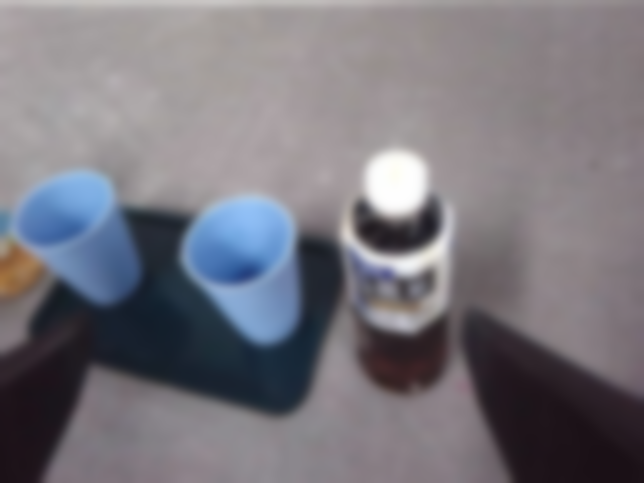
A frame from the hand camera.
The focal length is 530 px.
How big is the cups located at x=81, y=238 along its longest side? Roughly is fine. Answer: 118 millimeters
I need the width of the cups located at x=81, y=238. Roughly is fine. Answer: 77 millimeters
